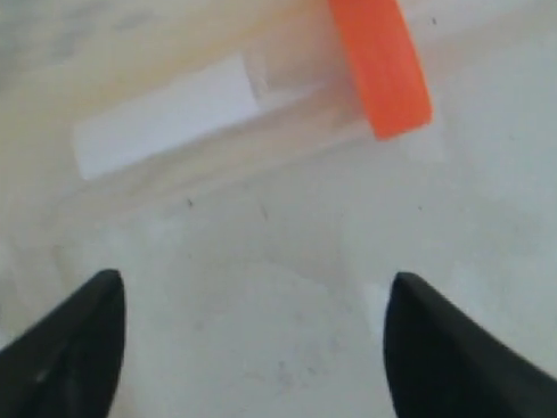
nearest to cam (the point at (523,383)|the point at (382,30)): the point at (523,383)
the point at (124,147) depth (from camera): 14.4 cm
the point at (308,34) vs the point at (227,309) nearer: the point at (308,34)
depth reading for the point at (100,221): 15.0 cm
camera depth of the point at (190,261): 15.0 cm
